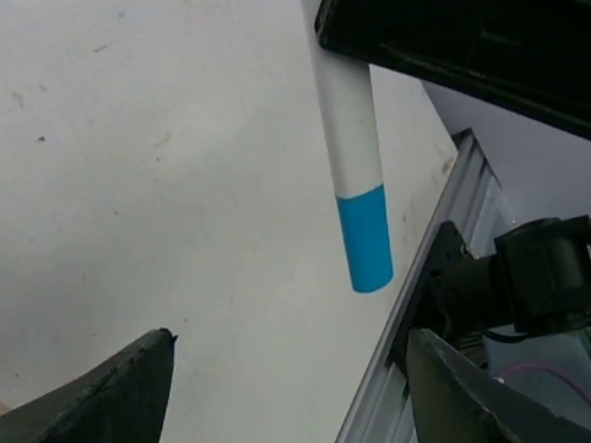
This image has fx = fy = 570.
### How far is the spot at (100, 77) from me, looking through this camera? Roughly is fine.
Approximately 31 centimeters

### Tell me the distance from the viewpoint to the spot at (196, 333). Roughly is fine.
Approximately 31 centimeters

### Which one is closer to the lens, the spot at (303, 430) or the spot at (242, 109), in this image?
The spot at (303, 430)

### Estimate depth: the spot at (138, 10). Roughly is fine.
Approximately 35 centimeters

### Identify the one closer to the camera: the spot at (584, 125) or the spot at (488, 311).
The spot at (584, 125)

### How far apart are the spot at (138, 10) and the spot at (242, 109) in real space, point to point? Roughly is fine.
Approximately 9 centimeters

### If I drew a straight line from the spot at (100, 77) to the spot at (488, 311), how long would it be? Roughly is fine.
Approximately 34 centimeters

